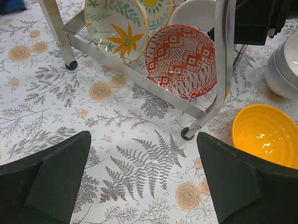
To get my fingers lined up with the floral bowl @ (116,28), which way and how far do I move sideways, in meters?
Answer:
Left by 0.053m.
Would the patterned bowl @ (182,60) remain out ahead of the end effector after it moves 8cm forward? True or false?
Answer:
True.
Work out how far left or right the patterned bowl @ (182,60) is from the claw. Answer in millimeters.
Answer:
Right by 59mm.
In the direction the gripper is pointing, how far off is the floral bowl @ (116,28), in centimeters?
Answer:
Approximately 25.0cm.
